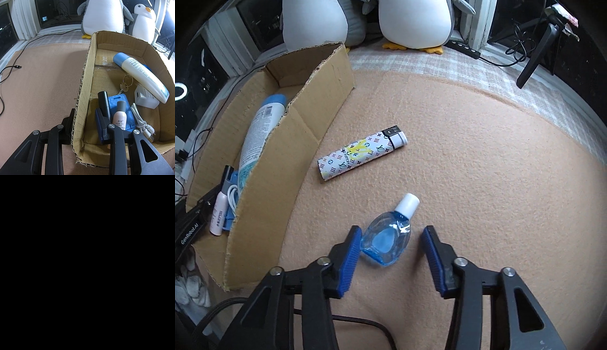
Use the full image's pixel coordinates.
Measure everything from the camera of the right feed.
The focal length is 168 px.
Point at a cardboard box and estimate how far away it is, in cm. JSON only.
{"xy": [264, 194], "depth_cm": 9.4}
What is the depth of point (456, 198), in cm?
13.2
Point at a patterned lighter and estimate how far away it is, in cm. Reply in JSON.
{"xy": [362, 155], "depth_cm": 13.8}
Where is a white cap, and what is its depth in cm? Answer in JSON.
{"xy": [407, 206], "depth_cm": 12.1}
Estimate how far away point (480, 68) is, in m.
0.193
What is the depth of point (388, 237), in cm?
11.0
